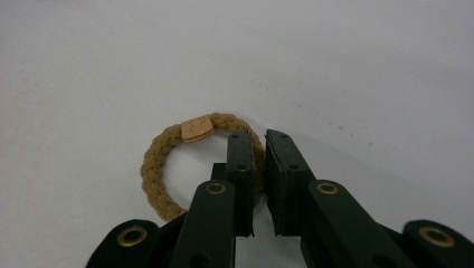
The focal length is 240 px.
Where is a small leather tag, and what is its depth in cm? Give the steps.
Pixel: (196, 127)
Edge pixels: (193, 118), (199, 140)
Apparent span = √((199 − 193)² + (140 − 118)²) = 23 px
Actual span ≈ 1.0 cm
Distance = focal length × actual span ÷ apparent span = 240 × 1.0 ÷ 23 = 10.4 cm
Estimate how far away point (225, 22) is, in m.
0.157
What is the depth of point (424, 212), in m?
0.101
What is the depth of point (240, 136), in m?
0.091
